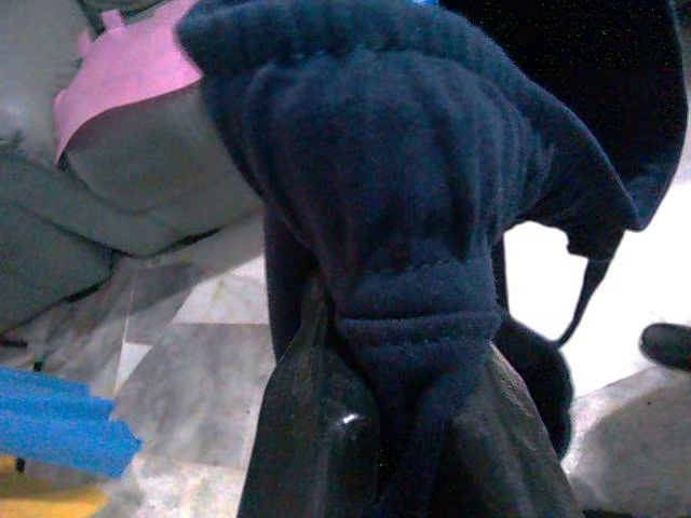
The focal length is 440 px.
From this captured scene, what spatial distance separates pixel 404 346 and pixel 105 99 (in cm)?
88.4

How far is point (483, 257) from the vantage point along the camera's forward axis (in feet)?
0.210

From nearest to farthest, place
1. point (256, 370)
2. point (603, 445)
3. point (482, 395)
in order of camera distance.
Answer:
point (482, 395), point (603, 445), point (256, 370)

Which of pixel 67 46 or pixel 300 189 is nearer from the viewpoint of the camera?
pixel 300 189

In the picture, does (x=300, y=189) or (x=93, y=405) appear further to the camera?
(x=93, y=405)

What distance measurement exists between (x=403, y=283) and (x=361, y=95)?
26mm

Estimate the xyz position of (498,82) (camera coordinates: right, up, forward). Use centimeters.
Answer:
(2.3, 2.7, 6.5)

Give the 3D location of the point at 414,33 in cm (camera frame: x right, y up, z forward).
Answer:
(0.9, 3.2, 6.0)

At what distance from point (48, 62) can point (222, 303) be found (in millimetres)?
620

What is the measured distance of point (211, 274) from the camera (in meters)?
1.089

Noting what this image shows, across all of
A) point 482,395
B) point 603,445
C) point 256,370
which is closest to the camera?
point 482,395

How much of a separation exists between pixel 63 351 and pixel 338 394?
1.345m

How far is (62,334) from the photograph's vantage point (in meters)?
1.177

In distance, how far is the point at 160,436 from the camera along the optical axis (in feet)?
3.057

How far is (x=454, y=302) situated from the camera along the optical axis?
61 mm

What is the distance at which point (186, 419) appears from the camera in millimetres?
929

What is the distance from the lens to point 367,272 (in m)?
0.062

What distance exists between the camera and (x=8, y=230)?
0.924 metres

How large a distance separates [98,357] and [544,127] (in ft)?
4.098

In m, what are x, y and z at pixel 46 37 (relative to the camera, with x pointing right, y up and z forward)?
(-0.637, 0.470, 0.911)

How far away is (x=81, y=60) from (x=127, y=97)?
0.326 meters

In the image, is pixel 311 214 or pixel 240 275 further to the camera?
pixel 240 275

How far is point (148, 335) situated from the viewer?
1072 millimetres
